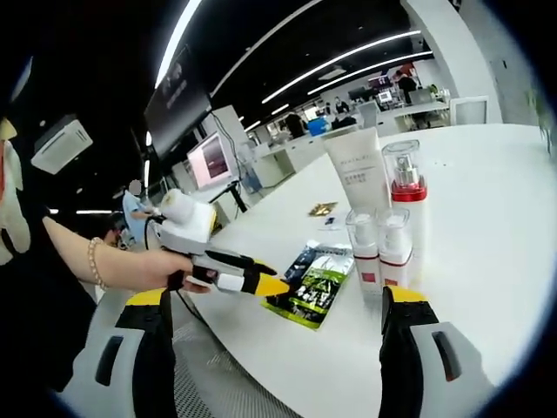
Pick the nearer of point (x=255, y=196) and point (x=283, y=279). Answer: Point (x=283, y=279)
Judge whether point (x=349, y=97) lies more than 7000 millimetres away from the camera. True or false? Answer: False
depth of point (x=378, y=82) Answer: 3484 millimetres
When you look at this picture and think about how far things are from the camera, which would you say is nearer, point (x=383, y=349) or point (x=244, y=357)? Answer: Point (x=383, y=349)
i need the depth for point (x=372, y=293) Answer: 174 millimetres
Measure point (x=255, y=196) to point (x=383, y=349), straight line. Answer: 3888 millimetres
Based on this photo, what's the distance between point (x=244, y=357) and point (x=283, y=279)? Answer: 151 millimetres
